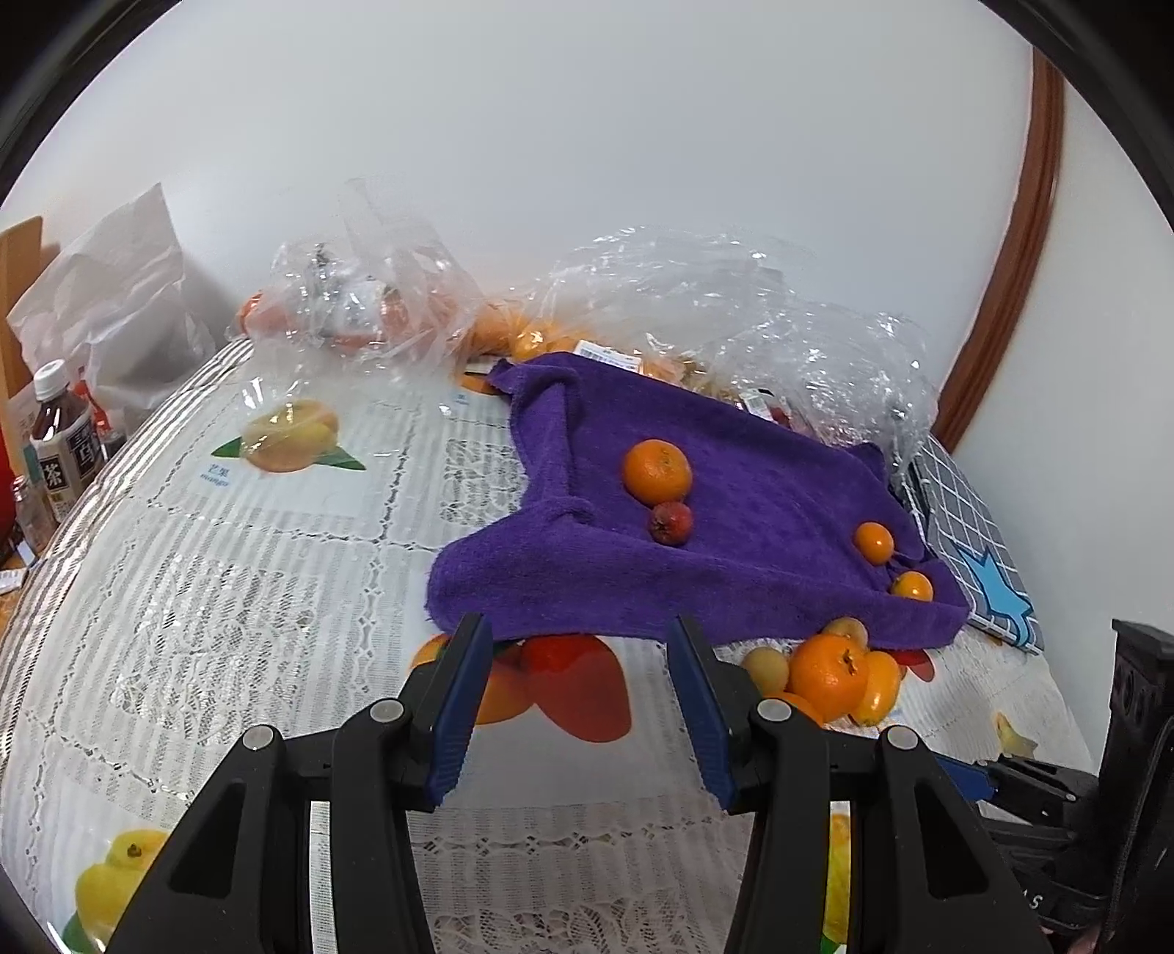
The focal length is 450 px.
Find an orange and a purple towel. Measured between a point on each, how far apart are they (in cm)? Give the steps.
Orange: pixel (658, 475), depth ≈ 24.9 cm
Purple towel: pixel (588, 574), depth ≈ 17.3 cm
Gap in the image plane ≈ 6.0 cm
Depth gap = 24.9 − 17.3 = 7.6 cm
Straight-line distance = √(gap in the image plane² + depth gap²) = √(6.0² + 7.6²) = 9.7 cm
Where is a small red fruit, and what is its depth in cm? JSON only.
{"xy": [670, 525], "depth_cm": 23.1}
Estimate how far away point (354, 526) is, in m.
0.18
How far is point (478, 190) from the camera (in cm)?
35.4
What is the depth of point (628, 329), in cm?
40.1
